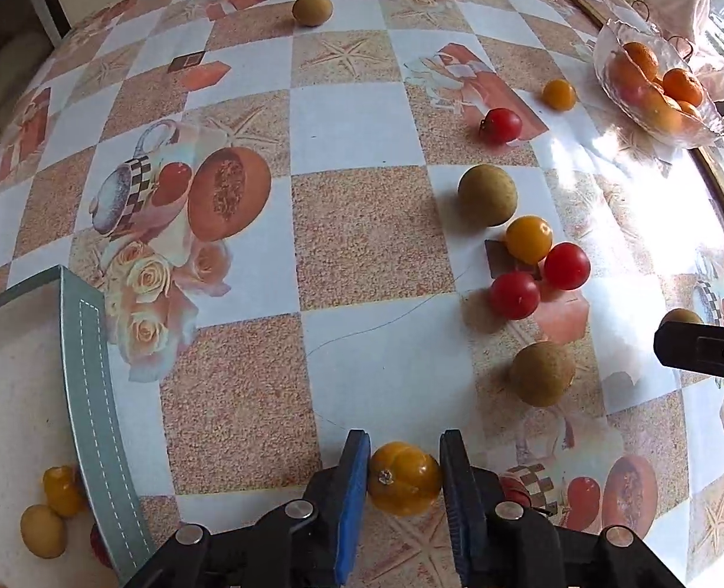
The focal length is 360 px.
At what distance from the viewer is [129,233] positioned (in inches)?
5.97

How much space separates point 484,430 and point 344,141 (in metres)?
0.147

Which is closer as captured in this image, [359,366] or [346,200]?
[359,366]

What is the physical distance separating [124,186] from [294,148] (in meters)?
0.095

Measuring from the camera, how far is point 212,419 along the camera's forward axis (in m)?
0.128

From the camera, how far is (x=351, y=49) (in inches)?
7.72

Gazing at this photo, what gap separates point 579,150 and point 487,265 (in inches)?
4.36

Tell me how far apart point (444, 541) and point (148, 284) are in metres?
0.165

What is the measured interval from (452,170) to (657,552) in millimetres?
232

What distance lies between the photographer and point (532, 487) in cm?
12.2

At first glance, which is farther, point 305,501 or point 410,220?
point 410,220

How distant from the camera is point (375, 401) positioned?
0.132m

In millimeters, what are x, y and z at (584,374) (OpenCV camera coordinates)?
(99, 34, 138)

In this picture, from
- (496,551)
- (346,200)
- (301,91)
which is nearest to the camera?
(496,551)

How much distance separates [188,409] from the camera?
128 mm

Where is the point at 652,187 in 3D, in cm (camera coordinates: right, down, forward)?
(18.8, -8.1, 17.8)

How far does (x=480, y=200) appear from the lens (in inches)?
5.64

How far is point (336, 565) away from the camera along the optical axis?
60mm

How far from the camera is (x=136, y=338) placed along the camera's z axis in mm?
136

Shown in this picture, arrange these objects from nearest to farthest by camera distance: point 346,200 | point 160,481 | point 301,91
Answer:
point 160,481 → point 346,200 → point 301,91

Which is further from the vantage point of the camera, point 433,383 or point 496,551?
point 433,383

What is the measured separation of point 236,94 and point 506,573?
0.240 m

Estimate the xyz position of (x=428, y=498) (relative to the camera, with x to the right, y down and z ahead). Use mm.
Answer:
(20, 65, 101)
